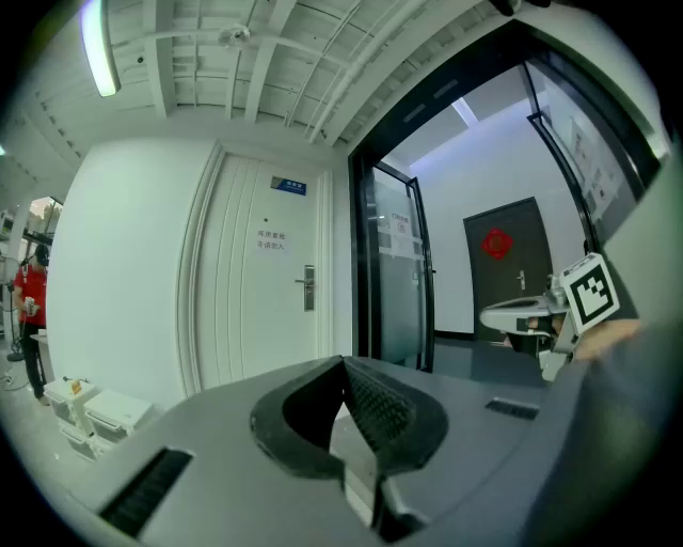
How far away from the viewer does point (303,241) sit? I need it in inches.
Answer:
I'd estimate 48.3 inches.
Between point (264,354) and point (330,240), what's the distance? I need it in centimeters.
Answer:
Best guess: 97.2 centimeters.
